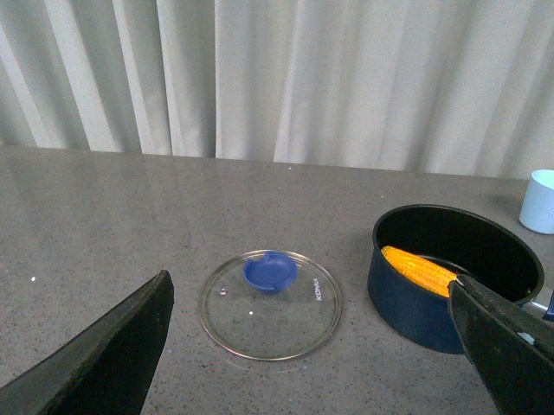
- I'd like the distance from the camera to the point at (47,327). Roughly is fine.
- Roughly 380 mm.
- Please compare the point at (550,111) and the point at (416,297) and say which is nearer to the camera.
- The point at (416,297).
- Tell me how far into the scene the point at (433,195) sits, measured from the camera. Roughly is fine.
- Roughly 644 mm.
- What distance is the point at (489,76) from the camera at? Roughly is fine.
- Roughly 610 mm.
